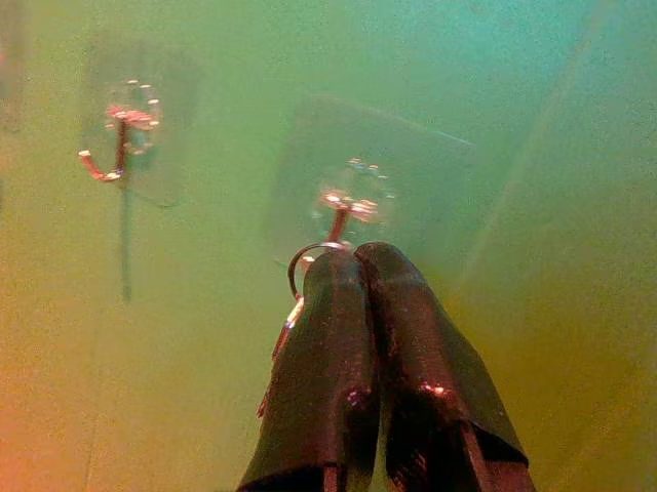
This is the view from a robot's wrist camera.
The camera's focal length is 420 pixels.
Please compute the straight-line distance between pixel (399, 310) and the hook @ (339, 210).
7 centimeters

Please compute the straight-line distance between pixel (94, 367) and pixel (639, 352).
23 centimeters

Please compute the straight-line distance between pixel (557, 263) and pixel (187, 69).
14 centimeters

Please compute the straight-line distance between pixel (105, 422) and pixel (37, 312).
7 centimeters

Need depth of pixel (557, 263) from the camera.
12 centimeters

What is the distance between the camera and the hook @ (339, 210)?
14 centimeters

i need the depth for pixel (187, 69)
15 centimeters

How far is pixel (639, 352) from where the picture was taken?
12 centimeters

